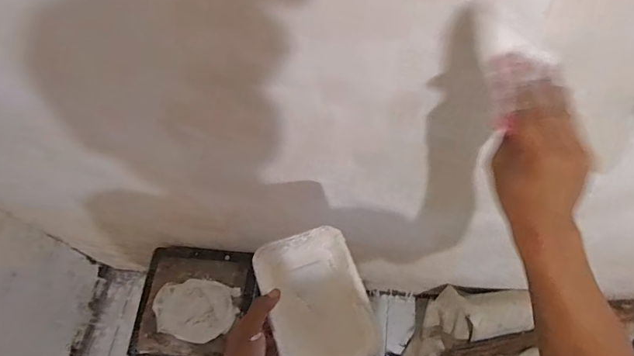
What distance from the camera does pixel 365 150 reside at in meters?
0.641

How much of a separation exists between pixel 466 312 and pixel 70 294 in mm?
1125

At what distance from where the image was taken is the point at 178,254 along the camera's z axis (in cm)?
115.4

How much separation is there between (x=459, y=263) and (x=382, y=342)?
1.253ft

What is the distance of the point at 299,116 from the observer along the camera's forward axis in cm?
59.6

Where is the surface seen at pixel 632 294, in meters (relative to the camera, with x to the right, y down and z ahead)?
(0.795, 0.293, 1.013)

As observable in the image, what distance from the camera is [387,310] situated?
1.398m

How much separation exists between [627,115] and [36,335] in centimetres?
141.7

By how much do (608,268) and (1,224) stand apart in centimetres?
135.5

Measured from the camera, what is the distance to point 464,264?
1146mm

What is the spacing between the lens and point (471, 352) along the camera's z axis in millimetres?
1103

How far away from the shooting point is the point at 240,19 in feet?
1.474

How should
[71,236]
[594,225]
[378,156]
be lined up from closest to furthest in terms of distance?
[378,156] → [594,225] → [71,236]

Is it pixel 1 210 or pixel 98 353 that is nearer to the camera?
pixel 1 210

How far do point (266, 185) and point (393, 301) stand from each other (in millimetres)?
797

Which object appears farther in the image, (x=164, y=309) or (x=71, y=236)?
(x=71, y=236)

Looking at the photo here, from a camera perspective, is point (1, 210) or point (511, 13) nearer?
point (511, 13)

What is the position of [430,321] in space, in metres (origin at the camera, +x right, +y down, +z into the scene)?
(0.336, 0.424, 1.239)

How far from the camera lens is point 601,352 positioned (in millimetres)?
330

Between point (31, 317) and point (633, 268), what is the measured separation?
1.473 metres

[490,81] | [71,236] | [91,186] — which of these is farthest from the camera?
[71,236]

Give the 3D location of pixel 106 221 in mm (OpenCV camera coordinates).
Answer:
(-511, 108, 1103)

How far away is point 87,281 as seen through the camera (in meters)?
1.358
